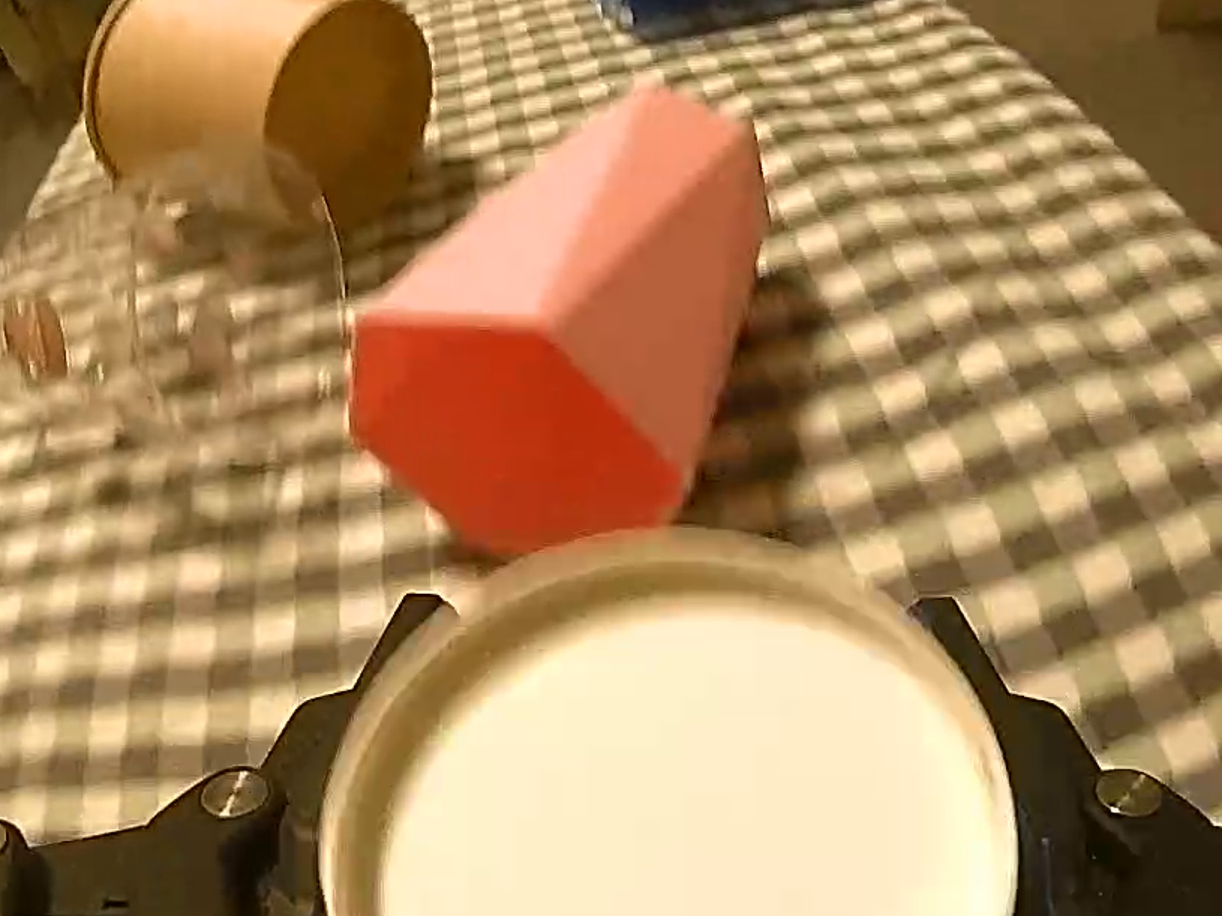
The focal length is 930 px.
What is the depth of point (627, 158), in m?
0.18
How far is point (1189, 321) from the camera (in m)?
0.20
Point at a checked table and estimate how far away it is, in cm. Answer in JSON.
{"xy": [1083, 434], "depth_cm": 18.0}
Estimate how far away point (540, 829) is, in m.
0.07
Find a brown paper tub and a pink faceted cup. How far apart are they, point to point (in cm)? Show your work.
Brown paper tub: pixel (258, 89), depth: about 22.0 cm
Pink faceted cup: pixel (566, 329), depth: about 13.7 cm
Offset in the image plane: about 11.7 cm
Depth offset = 22.0 - 13.7 = 8.3 cm
Distance = sqrt(offset in the image plane^2 + depth offset^2) = sqrt(11.7^2 + 8.3^2) = 14.3 cm
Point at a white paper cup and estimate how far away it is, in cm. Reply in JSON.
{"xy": [670, 862], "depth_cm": 6.7}
